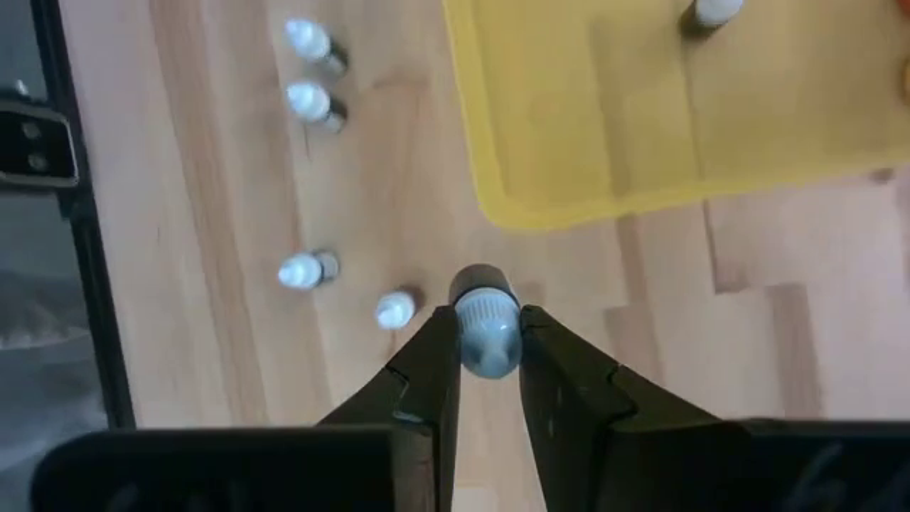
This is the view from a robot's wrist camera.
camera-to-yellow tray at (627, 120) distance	24 cm
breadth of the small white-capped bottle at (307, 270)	2 cm
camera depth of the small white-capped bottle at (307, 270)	24 cm
